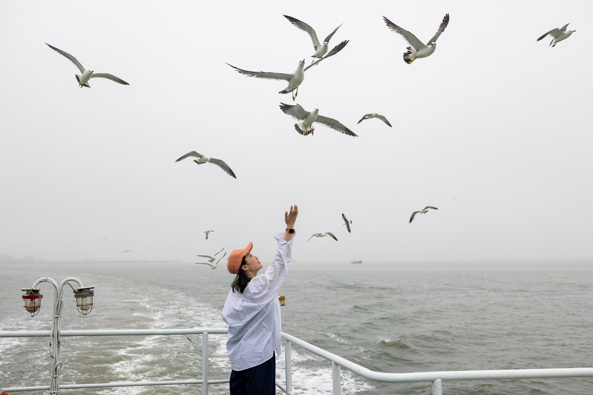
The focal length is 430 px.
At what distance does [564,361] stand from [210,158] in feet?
50.4

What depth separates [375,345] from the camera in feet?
58.3

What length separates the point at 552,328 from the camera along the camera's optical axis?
22.8 meters

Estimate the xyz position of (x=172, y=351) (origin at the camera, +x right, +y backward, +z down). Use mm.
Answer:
(-3852, -13430, 4792)

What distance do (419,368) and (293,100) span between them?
37.8 feet

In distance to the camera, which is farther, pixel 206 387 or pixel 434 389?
pixel 206 387

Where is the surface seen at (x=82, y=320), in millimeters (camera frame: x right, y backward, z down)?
(-10400, -20922, 5961)

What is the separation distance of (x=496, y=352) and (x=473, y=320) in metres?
8.07

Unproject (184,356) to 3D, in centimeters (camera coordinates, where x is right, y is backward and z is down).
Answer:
(-337, -1298, 479)

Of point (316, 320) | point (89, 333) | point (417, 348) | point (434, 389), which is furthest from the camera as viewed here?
point (316, 320)

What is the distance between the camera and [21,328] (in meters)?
18.6

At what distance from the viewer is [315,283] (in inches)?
2314

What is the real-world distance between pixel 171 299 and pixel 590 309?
30.4 metres

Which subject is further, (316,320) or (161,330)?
(316,320)

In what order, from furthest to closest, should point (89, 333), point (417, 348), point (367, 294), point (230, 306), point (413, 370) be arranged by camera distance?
point (367, 294) → point (417, 348) → point (413, 370) → point (89, 333) → point (230, 306)

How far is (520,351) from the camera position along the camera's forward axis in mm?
17453

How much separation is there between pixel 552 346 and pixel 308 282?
1785 inches

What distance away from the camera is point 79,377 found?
1026cm

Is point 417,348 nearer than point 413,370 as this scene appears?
No

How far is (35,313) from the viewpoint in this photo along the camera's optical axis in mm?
4402

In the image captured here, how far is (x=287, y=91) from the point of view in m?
6.96

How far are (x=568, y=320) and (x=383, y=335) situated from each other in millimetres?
13303

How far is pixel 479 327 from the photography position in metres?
22.7
